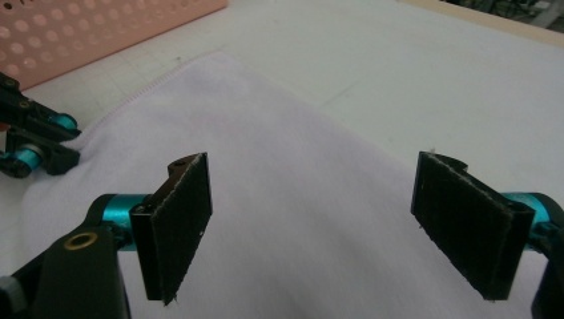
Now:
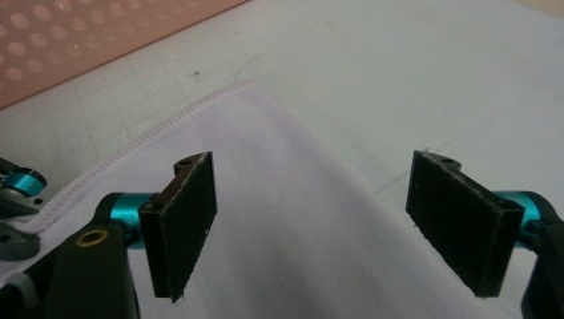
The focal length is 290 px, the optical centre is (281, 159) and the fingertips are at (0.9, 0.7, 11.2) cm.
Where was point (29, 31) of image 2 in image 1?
[46, 28]
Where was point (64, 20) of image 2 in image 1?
[73, 21]
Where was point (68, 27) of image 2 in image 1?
[76, 27]
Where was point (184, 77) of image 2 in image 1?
[168, 61]
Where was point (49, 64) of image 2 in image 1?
[58, 56]
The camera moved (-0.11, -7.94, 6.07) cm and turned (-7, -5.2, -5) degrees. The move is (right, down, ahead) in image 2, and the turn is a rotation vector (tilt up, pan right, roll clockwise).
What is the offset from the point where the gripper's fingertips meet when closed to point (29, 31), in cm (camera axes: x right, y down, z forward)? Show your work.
Match in image 1: (46, 28)
Lens distortion: small
With the camera's turn undone = (46, 28) rotated by (7, 5.2, 5) degrees = (86, -26)
Shift in x = 86 - 29 = 57 px
Pixels from centre = 86 - 281 = -195 px
Depth = (focal length * move right - pixels from centre * move ahead) / shift = (290 * (-0.11) - (-195) * 6.07) / 57 = (-31.9 - (-1183.65)) / 57 = 1151.75 / 57 = 20.2 cm
Right of the camera ~ -17.7 cm
Down from the camera ~ -9.0 cm
From the fingertips = (right, down, depth) - fingertips = (-17.7, -9.0, 20.2) - (0.9, 0.7, 11.2) = (-18.6, -9.7, 9.0) cm
Between the fingers? no
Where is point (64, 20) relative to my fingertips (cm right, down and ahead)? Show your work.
Match in image 1: (73, 21)
Lens distortion: small
With the camera's turn undone = (73, 21) rotated by (7, 5.2, 5) degrees = (112, -33)
Shift in y = -33 - 20 = -53 px
Pixels from centre = -33 - 159 = -192 px
Depth = (focal length * move down - pixels from centre * move ahead) / shift = (290 * (-7.94) - (-192) * 6.07) / (-53) = (-2302.6 - (-1165.44)) / (-53) = -1137.16 / (-53) = 21.5 cm
Right of the camera ~ -16.3 cm
Down from the camera ~ -10.4 cm
From the fingertips = (right, down, depth) - fingertips = (-16.3, -10.4, 21.5) - (0.9, 0.7, 11.2) = (-17.2, -11.1, 10.3) cm
Between the fingers? no
